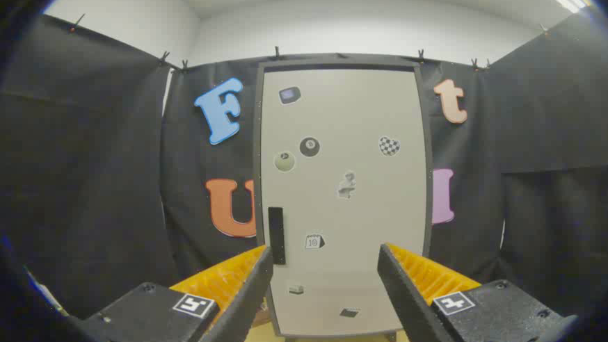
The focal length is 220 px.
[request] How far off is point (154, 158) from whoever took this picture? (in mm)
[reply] 978
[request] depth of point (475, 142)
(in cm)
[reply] 83.0
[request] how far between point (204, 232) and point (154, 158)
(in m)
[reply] 0.504
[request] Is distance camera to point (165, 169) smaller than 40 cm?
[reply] no
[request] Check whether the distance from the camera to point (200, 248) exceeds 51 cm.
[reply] yes
